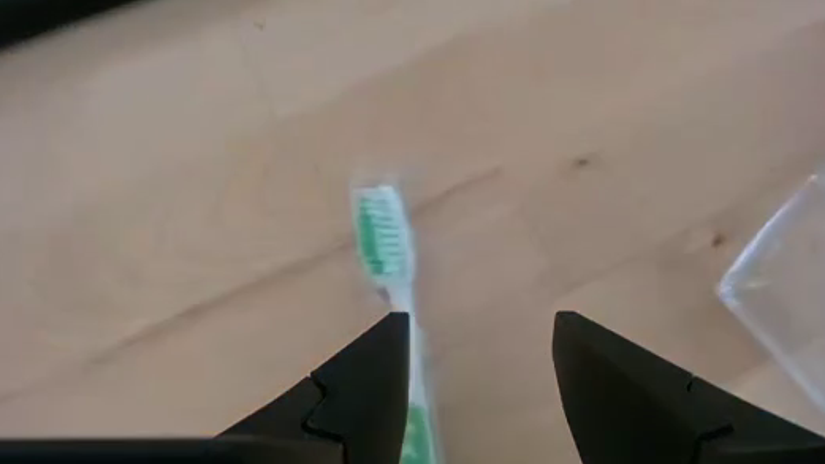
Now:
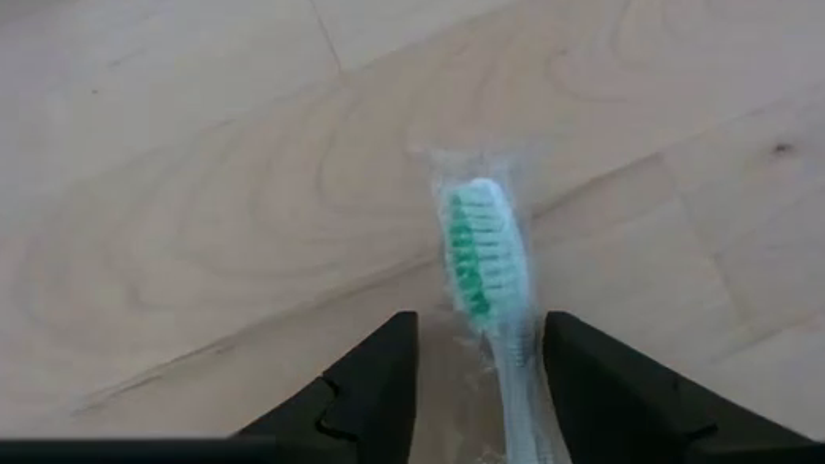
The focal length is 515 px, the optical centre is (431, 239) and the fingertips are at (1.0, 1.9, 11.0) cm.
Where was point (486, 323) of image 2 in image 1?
[386, 279]
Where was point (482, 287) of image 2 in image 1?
[380, 256]
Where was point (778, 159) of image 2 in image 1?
[580, 170]
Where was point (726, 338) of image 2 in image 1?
[547, 290]
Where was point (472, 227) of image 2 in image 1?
[375, 216]
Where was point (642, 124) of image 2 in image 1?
[487, 149]
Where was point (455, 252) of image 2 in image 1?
[362, 234]
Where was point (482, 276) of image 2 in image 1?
[381, 249]
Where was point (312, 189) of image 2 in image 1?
[258, 199]
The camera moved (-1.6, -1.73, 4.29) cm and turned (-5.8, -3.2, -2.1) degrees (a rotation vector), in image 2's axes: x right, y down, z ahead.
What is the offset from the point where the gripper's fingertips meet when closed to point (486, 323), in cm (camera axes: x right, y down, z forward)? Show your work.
In image 1: (386, 279)
Lens distortion: small
With the camera's turn undone = (386, 279) rotated by (5.8, 3.2, 2.1) degrees = (414, 226)
Disparity in y = 226 - 323 = -97 px
Pixels from centre = 226 - 239 = -13 px
Depth = (focal length * move down - pixels from centre * move ahead) / disparity = (515 * (-1.73) - (-13) * 4.29) / (-97) = (-890.95 - (-55.77)) / (-97) = -835.18 / (-97) = 8.6 cm
Right of the camera = (x - centre x) * depth / focal length = (486 - 431) * 8.6 / 515 = 0.9 cm
Down from the camera = (y - centre y) * depth / focal length = (323 - 239) * 8.6 / 515 = 1.4 cm
From the fingertips = (right, down, depth) - fingertips = (0.9, 1.4, 8.6) - (1.0, 1.9, 11.0) = (-0.1, -0.5, -2.4) cm
Between the fingers? maybe
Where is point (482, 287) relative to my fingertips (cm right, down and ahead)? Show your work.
In image 1: (380, 256)
Lens distortion: small
With the camera's turn undone = (380, 256) rotated by (5.8, 3.2, 2.1) degrees = (409, 202)
Disparity in y = 202 - 287 = -85 px
Pixels from centre = 202 - 239 = -37 px
Depth = (focal length * move down - pixels from centre * move ahead) / disparity = (515 * (-1.73) - (-37) * 4.29) / (-85) = (-890.95 - (-158.73)) / (-85) = -732.22 / (-85) = 8.6 cm
Right of the camera = (x - centre x) * depth / focal length = (482 - 431) * 8.6 / 515 = 0.9 cm
Down from the camera = (y - centre y) * depth / focal length = (287 - 239) * 8.6 / 515 = 0.8 cm
From the fingertips = (right, down, depth) - fingertips = (0.9, 0.8, 8.6) - (1.0, 1.9, 11.0) = (-0.1, -1.1, -2.4) cm
Between the fingers? no
